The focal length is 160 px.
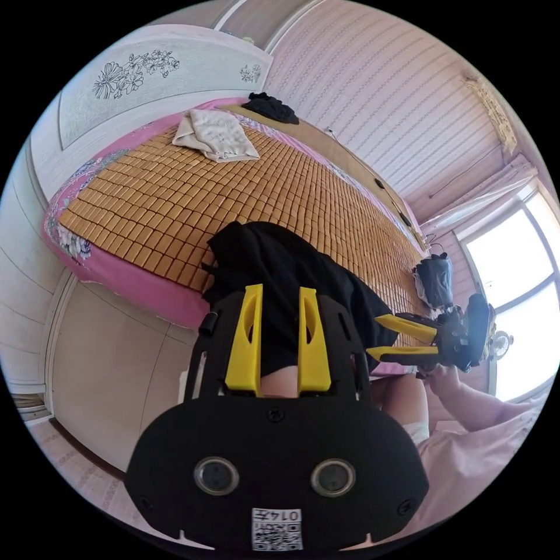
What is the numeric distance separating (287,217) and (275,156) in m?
0.425

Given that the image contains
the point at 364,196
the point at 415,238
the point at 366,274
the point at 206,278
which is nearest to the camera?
the point at 206,278

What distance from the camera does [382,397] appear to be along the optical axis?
587mm

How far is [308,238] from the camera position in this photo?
1.682ft

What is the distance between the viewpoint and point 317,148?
975 mm

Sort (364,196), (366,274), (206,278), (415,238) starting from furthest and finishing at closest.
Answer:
(415,238), (364,196), (366,274), (206,278)

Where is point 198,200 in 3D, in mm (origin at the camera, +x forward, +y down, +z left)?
(376, -227, 225)

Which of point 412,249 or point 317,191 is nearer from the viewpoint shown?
point 317,191

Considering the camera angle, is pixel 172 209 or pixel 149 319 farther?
pixel 149 319

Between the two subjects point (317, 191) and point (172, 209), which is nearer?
point (172, 209)

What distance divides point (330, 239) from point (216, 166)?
0.486 meters

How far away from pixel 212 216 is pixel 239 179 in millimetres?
206

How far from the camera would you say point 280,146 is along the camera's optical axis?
0.717 m

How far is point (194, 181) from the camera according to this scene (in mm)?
390

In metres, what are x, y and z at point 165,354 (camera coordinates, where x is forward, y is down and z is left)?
(0.662, 0.351, 0.585)

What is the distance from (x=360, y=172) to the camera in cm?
122.8

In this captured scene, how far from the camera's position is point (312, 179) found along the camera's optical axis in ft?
2.285

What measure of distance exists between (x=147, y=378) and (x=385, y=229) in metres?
1.629

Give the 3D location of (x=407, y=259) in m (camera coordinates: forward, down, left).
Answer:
(0.950, -0.182, -0.883)

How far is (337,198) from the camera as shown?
74.1 cm

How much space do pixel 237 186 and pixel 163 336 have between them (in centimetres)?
77.4

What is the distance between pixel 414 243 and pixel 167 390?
7.093 feet

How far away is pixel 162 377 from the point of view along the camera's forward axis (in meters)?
0.612
